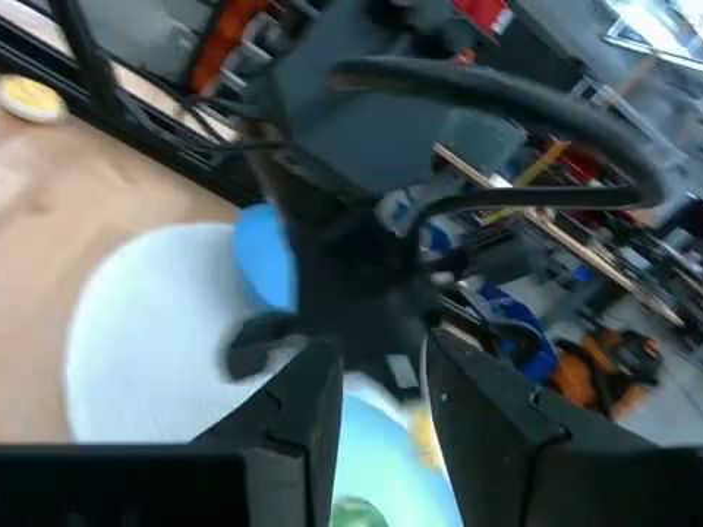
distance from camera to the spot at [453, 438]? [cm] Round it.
9 cm

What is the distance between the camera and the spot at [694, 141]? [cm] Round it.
442 cm

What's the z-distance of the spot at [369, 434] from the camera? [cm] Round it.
35 cm

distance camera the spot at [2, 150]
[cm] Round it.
35 cm

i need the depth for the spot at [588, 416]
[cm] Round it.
7 cm

